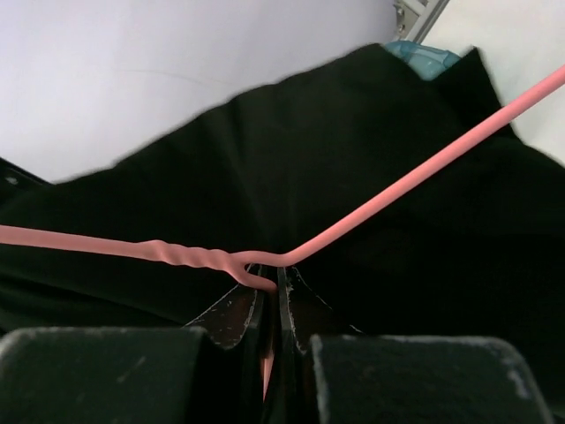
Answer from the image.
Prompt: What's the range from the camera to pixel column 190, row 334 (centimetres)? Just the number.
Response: 3.4

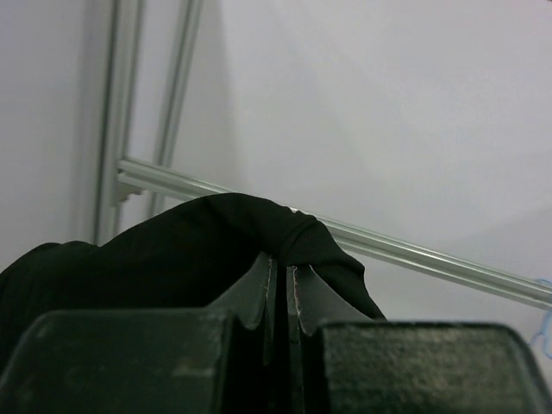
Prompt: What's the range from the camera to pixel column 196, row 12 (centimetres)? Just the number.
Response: 60.0

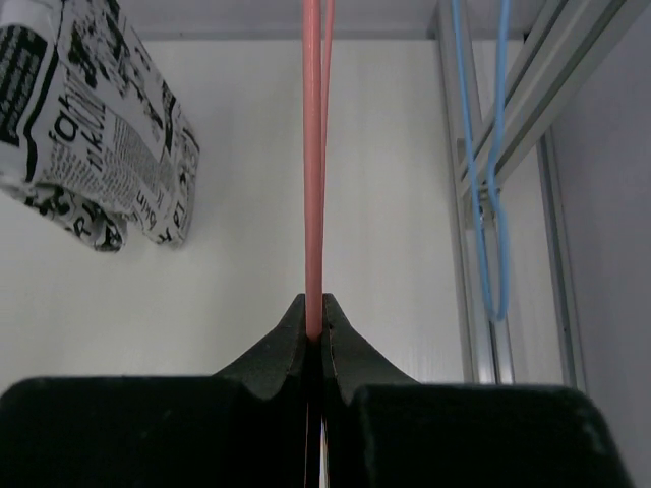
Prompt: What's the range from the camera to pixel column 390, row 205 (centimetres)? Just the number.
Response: 52.4

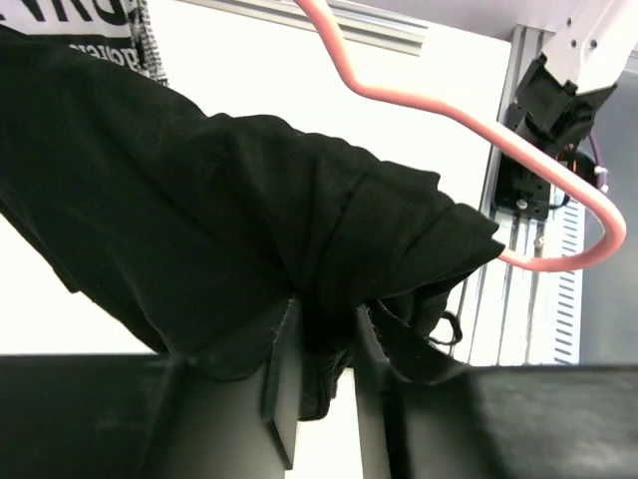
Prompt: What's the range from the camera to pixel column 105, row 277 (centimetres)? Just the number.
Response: 17.1

